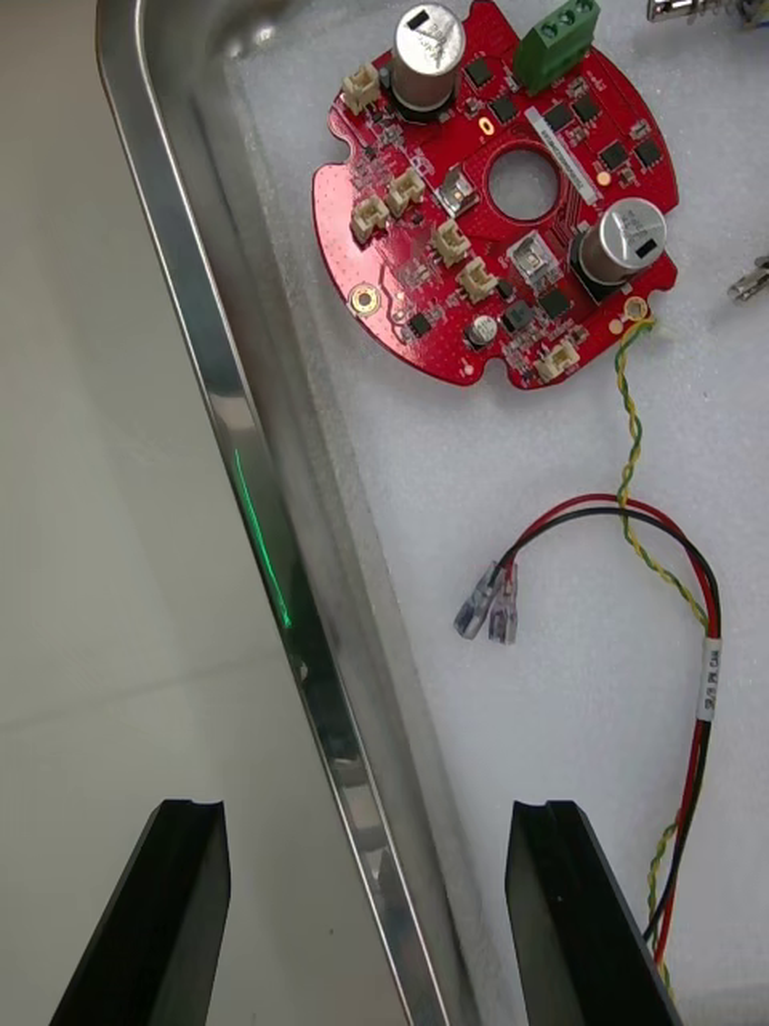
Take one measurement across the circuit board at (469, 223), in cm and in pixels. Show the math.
Actual size ≈ 9.1 cm
Edge pixels: (347, 307), (644, 105)
Apparent size = √((644 − 347)² + (307 − 105)²) = 359 px
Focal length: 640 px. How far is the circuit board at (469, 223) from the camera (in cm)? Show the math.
Depth = focal length × actual size / apparent size = 640 × 9.1 / 359 = 16.2 cm
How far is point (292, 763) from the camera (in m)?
0.20
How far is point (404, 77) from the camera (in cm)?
14.3
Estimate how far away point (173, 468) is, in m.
0.19
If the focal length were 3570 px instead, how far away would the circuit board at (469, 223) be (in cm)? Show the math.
Depth = focal length × actual size / apparent size = 3570 × 9.1 / 359 = 90.5 cm
